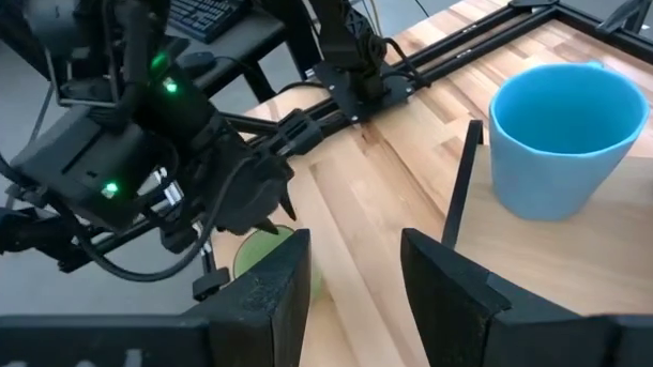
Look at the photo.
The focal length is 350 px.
In terms of distance to the camera, between the blue mug near x=566, y=137 and the surface at x=363, y=309 the larger belongs to the surface at x=363, y=309.
Depth-wise, of the surface at x=277, y=70 and the surface at x=109, y=336, the nearer is the surface at x=109, y=336.
From the lens, the surface at x=50, y=141 is about 0.205 metres away.
The z-distance from the camera to the surface at x=404, y=123 is 0.593 metres.
The camera sees the surface at x=414, y=45 at a depth of 0.706 metres.
